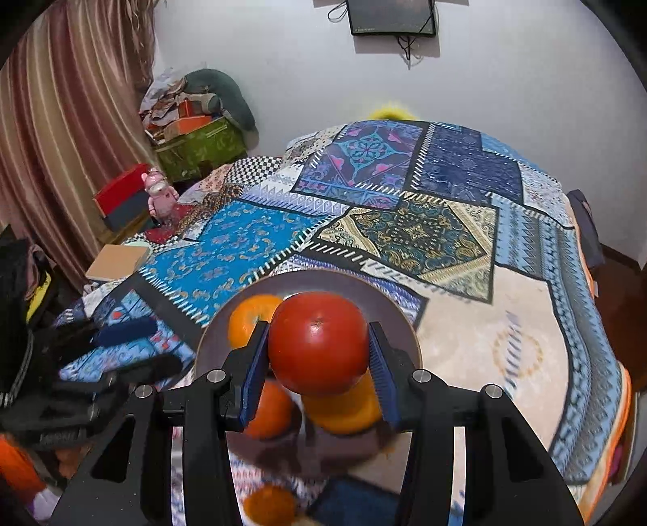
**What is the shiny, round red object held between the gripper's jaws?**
It is a tomato.

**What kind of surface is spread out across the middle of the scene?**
A patterned patchwork cloth

**What's the depth to the red tomato at 319,342 (mm)? Just the number.**
89

**What's the distance between the red tomato at 319,342 and the surface at 283,482 (mm)? Just the number.**
144

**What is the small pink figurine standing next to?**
A stack of red and dark blue boxes

